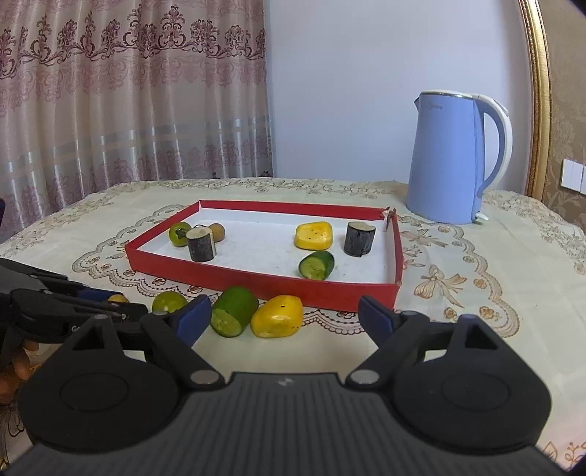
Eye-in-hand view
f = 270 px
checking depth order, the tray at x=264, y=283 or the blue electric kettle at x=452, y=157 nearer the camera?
The tray.
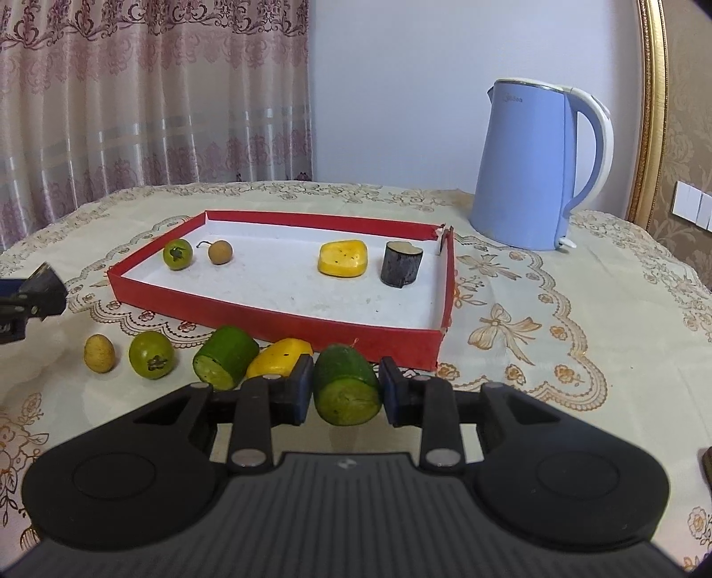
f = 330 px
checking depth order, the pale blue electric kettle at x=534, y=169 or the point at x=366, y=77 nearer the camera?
The pale blue electric kettle at x=534, y=169.
